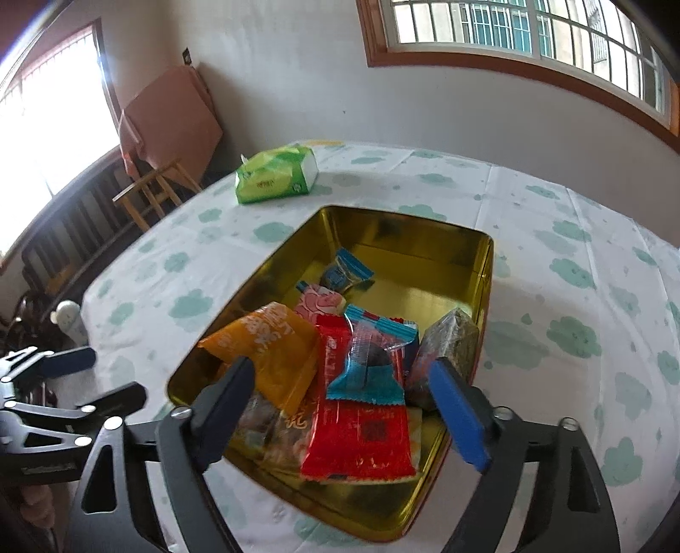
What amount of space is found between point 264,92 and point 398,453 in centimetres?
193.4

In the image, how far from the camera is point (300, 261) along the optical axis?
25.8 centimetres

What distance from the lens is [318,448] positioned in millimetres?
121

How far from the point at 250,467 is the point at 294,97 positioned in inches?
67.60

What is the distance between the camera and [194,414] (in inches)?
2.63

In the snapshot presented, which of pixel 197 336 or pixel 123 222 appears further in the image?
pixel 123 222

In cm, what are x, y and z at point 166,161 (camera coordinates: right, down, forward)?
(-137.2, -100.0, 155.5)

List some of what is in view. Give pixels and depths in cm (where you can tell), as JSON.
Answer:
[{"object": "blue-and-clear packet", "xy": [365, 374]}, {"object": "orange packet", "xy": [272, 340], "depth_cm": 15.4}, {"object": "small blue candy", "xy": [344, 272], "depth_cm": 23.6}, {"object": "dark foil block", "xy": [446, 345], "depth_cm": 14.1}, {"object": "green tissue pack", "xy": [276, 174], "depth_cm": 38.8}, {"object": "rectangular tin", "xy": [485, 272]}]

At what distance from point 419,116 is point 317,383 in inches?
48.54

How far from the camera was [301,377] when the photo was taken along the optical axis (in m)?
0.158

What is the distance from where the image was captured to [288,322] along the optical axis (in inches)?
6.41

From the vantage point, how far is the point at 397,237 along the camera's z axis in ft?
0.833

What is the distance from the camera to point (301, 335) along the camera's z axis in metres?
0.168

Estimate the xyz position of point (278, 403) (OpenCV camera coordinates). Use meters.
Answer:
(-0.038, 0.070, 0.145)

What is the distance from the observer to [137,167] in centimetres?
160.7

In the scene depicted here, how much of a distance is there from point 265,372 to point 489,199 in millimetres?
367

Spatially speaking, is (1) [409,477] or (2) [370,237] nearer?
(1) [409,477]

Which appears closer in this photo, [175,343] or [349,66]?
[175,343]
